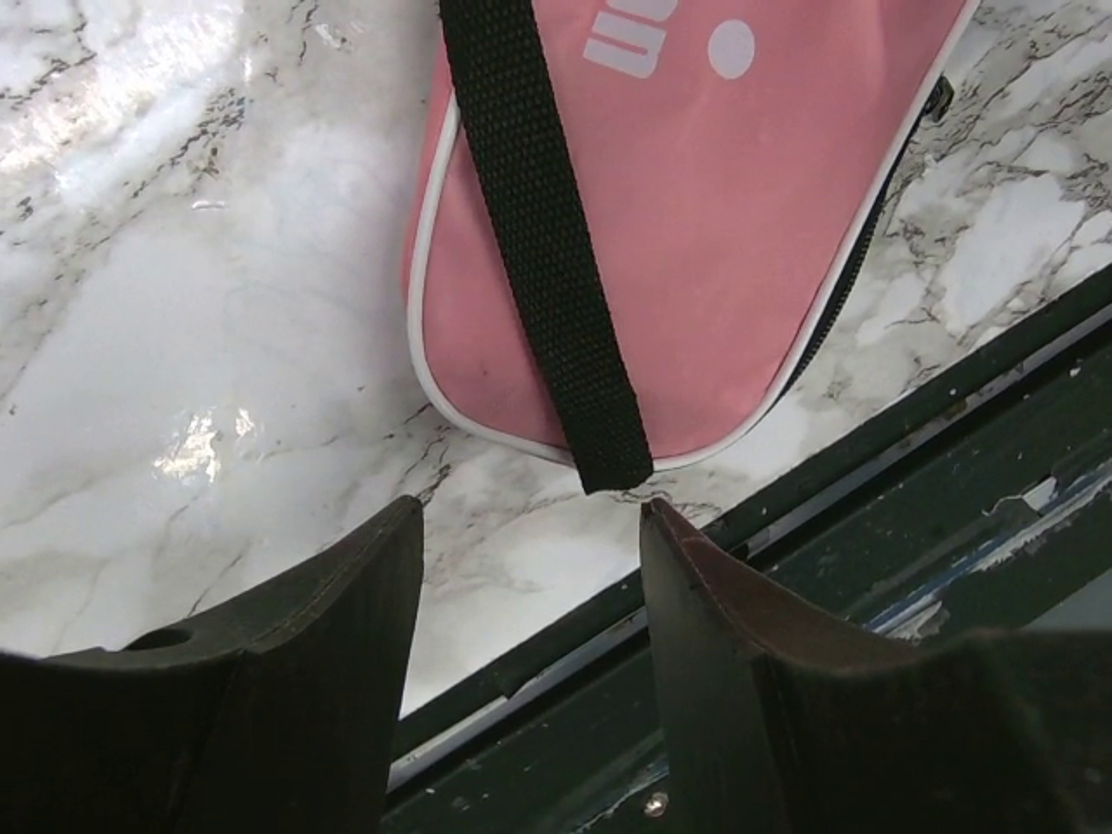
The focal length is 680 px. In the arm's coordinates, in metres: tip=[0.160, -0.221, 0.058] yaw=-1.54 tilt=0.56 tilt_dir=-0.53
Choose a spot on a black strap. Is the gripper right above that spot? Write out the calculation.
Black strap: pixel (496, 56)
Spot straight below the gripper: (485, 429)
Gap right in the image ≈ 0.000 m
Gap up in the image ≈ 0.089 m
Image right, in the arm's axes = (cos(yaw), sin(yaw)) = (cos(-1.54), sin(-1.54)) = (0.031, -1.000)
Image up, in the arm's axes = (-sin(yaw), cos(yaw)) = (1.000, 0.031)
Move = gap right × image right + gap up × image up = 0.000 × (0.031, -1.000) + 0.089 × (1.000, 0.031) = (0.089, 0.003) m
New position = tip + move = (0.160, -0.221) + (0.089, 0.003) = (0.249, -0.218) m
Distance to move = √(0.089² + 0.003²) = 0.089 m
Lined up (within 0.02 m)? 0.089 ≥ 0.02, so no
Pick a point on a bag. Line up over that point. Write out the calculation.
Bag: pixel (654, 174)
Spot straight below the gripper: (485, 429)
Gap right in the image ≈ 0.030 m
Gap up in the image ≈ 0.068 m
Image right, in the arm's axes = (cos(yaw), sin(yaw)) = (cos(-1.54), sin(-1.54)) = (0.031, -1.000)
Image up, in the arm's axes = (-sin(yaw), cos(yaw)) = (1.000, 0.031)
Move = gap right × image right + gap up × image up = 0.030 × (0.031, -1.000) + 0.068 × (1.000, 0.031) = (0.069, -0.028) m
New position = tip + move = (0.160, -0.221) + (0.069, -0.028) = (0.229, -0.249) m
Distance to move = √(0.069² + (-0.028)²) = 0.074 m
Lined up before moving (within 0.02 m)? 0.074 ≥ 0.02, so no
